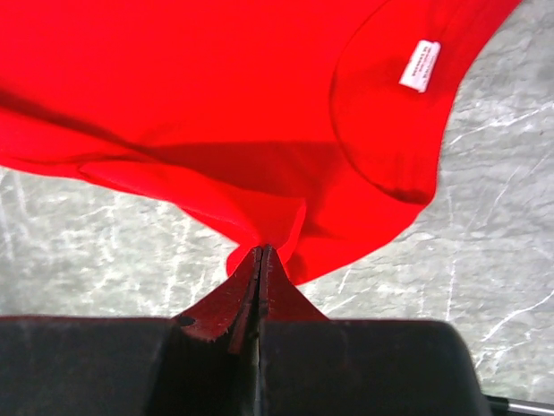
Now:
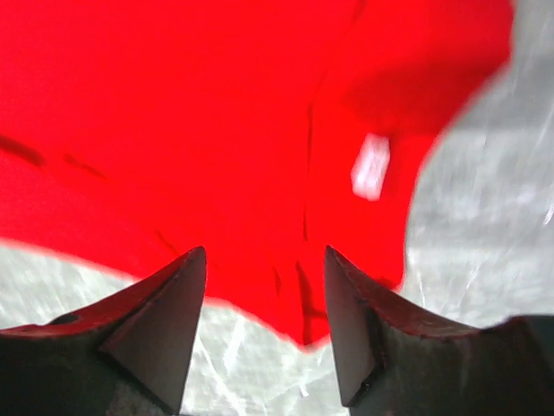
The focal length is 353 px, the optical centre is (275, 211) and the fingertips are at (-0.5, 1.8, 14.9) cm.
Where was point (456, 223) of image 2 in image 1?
[492, 131]
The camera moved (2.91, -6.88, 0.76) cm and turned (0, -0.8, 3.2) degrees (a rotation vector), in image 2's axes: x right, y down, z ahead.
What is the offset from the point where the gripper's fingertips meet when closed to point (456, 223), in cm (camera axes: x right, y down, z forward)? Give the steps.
Same point in image 1: (492, 131)
Lens distortion: small
Corrected for the turn = (492, 131) rotated by (0, 0.8, -3.2) degrees = (494, 118)
Shift in y = 118 - 223 = -105 px
Pixels from centre = 118 - 211 = -93 px
Depth = (focal length · move down - pixels from centre · move ahead) / shift = (353 · (-6.88) - (-93) · 0.76) / (-105) = (-2428.64 - (-70.68)) / (-105) = -2357.96 / (-105) = 22.5 cm
Right of the camera = (x - centre x) · depth / focal length = (456 - 275) · 22.5 / 353 = 11.5 cm
Down from the camera = (y - centre y) · depth / focal length = (223 - 211) · 22.5 / 353 = 0.8 cm
From the fingertips = (right, down, depth) - fingertips = (11.5, 0.8, 22.5) - (-0.5, 1.8, 14.9) = (12.0, -1.0, 7.6) cm
Between the fingers? no
